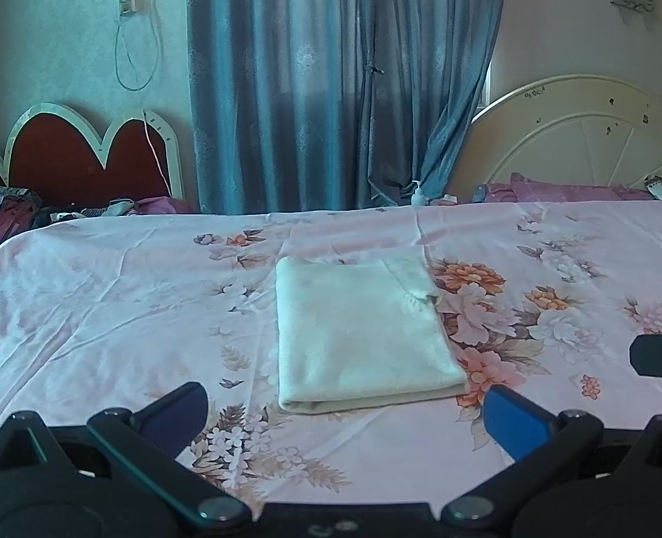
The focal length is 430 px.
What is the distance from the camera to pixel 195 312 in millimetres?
536

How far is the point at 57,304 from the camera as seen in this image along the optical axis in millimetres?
546

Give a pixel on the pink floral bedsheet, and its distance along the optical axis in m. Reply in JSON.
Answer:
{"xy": [73, 299], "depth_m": 0.562}

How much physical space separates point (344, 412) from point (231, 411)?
106 mm

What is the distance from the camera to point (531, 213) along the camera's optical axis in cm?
82.0

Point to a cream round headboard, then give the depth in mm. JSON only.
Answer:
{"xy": [585, 139], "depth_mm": 1785}

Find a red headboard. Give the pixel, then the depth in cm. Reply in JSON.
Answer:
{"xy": [84, 155], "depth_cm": 176.8}

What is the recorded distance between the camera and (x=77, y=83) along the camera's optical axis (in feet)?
5.503

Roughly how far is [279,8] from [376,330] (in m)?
1.634

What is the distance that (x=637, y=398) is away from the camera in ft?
1.130

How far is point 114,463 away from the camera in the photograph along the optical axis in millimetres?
74

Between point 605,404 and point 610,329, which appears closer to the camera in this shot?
point 605,404

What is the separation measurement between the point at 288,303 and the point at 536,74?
6.017 feet

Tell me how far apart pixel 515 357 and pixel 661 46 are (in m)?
2.352

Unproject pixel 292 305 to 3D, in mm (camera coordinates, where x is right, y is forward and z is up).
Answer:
(-44, 483, -41)

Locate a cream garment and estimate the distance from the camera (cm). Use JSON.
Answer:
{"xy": [358, 326], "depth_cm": 44.9}

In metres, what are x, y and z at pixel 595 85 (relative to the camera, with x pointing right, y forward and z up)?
(1.300, 1.672, 0.934)

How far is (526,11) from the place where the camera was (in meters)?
1.552

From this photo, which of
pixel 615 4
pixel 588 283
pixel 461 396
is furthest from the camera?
pixel 615 4

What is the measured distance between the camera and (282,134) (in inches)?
70.24

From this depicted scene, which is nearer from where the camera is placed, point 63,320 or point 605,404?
point 605,404
